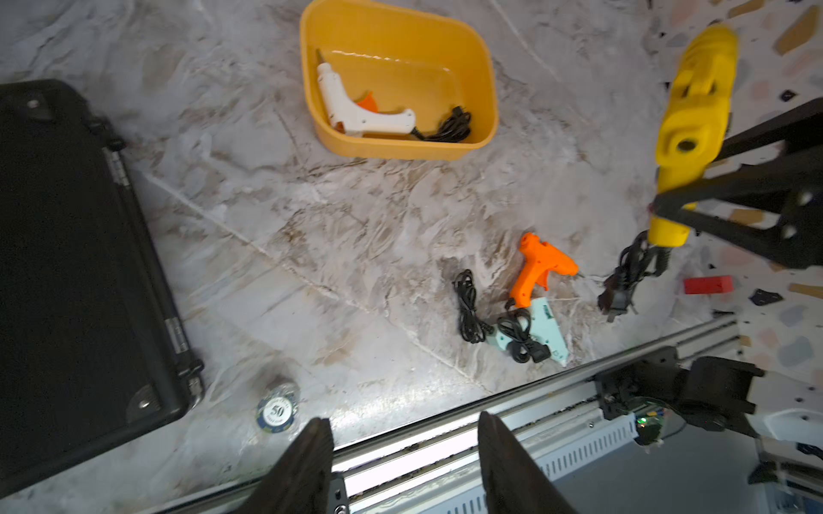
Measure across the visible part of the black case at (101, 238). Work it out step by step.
Real size ~ 27.4 cm
Edge pixels: (101, 119), (101, 452)
Size in pixels = 452 - 119 = 333 px
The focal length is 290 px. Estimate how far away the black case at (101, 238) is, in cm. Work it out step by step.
Distance = focal length * real size / size in pixels = 290 * 27.4 / 333 = 23.9 cm
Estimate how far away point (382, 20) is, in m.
0.358
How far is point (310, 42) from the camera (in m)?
0.343
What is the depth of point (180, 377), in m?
0.261
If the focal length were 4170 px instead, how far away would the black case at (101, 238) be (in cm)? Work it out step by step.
Distance = focal length * real size / size in pixels = 4170 * 27.4 / 333 = 343.1 cm
